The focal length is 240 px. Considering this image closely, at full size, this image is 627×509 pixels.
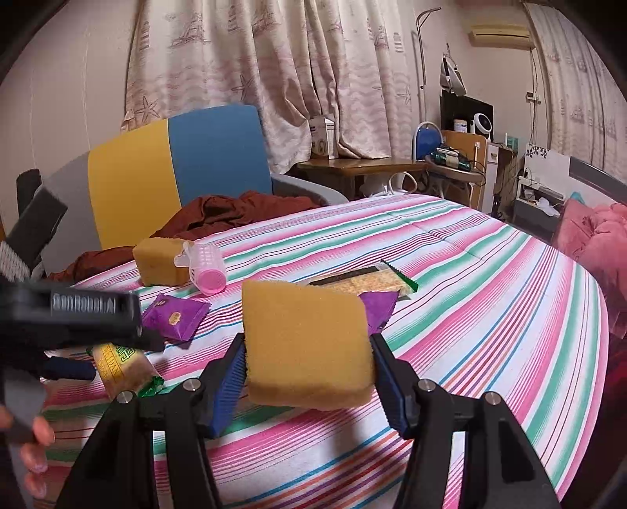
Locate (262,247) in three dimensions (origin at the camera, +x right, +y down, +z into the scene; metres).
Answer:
(-0.067, -0.039, 0.348)

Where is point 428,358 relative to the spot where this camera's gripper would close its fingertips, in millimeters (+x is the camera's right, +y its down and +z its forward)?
(93, 29, 33)

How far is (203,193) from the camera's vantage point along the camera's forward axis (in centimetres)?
82.3

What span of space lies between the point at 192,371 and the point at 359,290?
0.16 meters

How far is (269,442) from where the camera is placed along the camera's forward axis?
0.388 feet

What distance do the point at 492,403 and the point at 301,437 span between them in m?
0.11

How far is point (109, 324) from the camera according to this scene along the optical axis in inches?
3.39

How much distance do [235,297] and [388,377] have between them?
20.4cm

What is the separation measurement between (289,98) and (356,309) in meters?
1.18

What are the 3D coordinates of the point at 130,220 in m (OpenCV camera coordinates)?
(-0.677, -0.203, 0.718)

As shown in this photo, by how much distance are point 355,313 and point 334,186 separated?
0.88m

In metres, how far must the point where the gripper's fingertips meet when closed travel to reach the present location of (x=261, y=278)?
0.16

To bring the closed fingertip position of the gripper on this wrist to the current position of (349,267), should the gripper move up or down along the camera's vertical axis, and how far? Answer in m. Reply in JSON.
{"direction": "up", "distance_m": 0.044}

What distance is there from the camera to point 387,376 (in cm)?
8.4

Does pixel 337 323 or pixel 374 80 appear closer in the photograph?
pixel 337 323

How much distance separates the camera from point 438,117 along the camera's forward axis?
5.041 feet

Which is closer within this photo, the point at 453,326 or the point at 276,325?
the point at 276,325

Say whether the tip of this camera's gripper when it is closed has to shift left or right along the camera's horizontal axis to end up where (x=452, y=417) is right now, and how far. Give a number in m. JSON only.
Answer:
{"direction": "right", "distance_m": 0.044}

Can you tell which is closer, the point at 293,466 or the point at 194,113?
the point at 293,466

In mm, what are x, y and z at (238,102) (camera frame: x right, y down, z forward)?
(-331, -824, 905)

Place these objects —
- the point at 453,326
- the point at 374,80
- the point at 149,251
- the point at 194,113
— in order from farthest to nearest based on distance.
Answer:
the point at 374,80 > the point at 194,113 > the point at 149,251 > the point at 453,326

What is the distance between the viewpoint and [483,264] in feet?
0.88

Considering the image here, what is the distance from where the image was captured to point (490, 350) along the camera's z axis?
0.15 metres

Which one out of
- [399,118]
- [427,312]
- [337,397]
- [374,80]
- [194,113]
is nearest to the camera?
[337,397]

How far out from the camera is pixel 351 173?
2.734 feet

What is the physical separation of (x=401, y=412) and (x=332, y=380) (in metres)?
0.04

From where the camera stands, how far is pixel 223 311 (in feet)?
0.76
